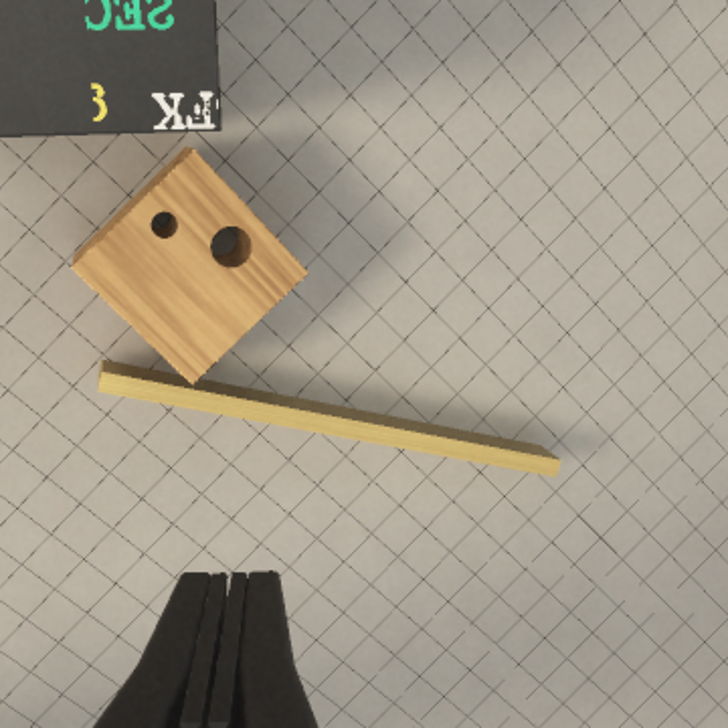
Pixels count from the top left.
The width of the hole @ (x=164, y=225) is 0.010 metres.
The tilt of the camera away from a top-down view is 21°.
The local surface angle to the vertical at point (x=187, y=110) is 90°.
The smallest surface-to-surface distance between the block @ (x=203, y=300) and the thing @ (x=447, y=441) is 0.006 metres.
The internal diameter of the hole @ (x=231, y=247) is 0.016 metres.
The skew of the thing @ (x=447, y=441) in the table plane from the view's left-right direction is 16°.
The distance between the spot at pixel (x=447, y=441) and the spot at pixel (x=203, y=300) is 0.130 metres.
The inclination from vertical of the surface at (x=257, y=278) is 90°.
